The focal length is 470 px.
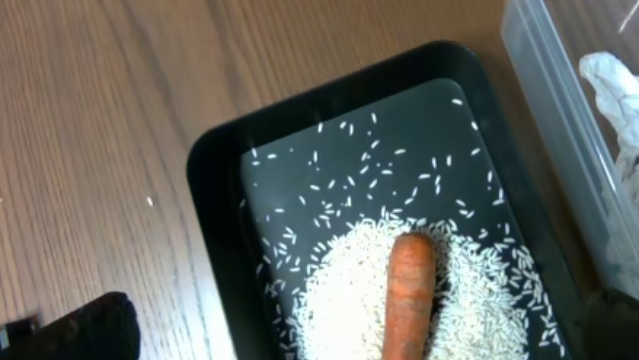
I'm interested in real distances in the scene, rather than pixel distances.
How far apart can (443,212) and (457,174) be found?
25mm

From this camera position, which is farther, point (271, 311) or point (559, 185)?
point (271, 311)

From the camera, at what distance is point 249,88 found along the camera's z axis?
1.095ft

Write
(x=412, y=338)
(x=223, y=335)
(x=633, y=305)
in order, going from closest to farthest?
1. (x=633, y=305)
2. (x=412, y=338)
3. (x=223, y=335)

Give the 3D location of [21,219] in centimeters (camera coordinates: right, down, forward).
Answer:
(-22.0, 2.8, 36.8)

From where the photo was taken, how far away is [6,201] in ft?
1.221

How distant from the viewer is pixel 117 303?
0.312ft

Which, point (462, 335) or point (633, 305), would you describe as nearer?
point (633, 305)

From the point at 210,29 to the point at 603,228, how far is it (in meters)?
0.286

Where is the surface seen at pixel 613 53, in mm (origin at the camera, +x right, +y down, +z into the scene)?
(185, -79, 277)

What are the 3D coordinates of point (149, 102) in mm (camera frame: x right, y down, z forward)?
(-123, -57, 351)

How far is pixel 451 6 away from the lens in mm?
305

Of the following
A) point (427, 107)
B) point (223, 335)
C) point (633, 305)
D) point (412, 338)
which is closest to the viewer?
point (633, 305)

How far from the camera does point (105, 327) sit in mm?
91

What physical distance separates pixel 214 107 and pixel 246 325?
149 mm

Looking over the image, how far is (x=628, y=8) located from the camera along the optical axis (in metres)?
0.277

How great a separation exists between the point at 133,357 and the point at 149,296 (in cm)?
25.3

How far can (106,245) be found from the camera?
0.349 meters

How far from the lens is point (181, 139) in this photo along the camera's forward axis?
13.50 inches

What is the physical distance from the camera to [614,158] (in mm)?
250

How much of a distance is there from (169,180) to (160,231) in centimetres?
3.6

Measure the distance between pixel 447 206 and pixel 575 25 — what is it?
5.59 inches

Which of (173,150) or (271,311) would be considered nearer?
(271,311)
